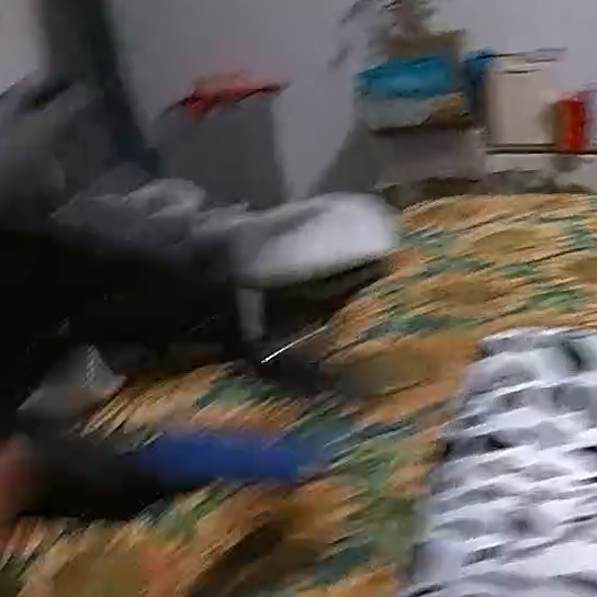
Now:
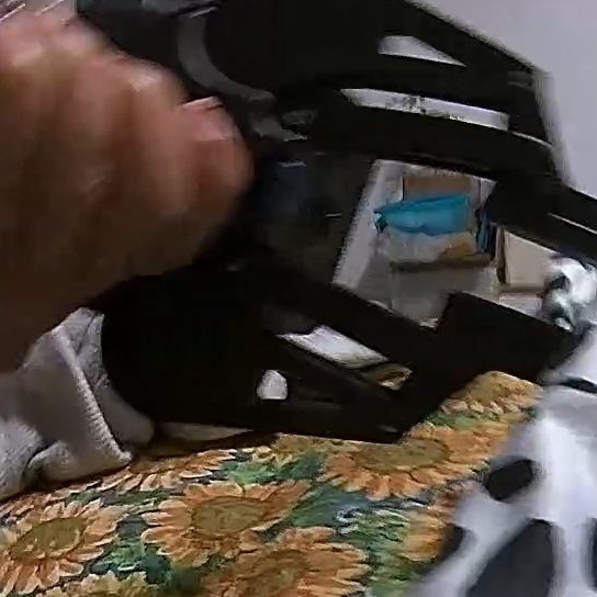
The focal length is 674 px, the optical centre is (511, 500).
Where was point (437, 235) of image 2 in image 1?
[424, 98]
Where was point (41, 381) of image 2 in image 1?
hidden
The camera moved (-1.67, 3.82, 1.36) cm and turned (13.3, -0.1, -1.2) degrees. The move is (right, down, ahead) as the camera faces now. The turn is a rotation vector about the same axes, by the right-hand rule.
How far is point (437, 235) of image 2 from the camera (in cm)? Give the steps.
Match in image 1: (424, 98)
Lens distortion: too large to triangulate
Estimated depth ≈ 212.3 cm
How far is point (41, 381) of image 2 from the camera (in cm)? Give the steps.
Match in image 1: hidden, so can't triangulate
Estimated depth ≈ 28.7 cm
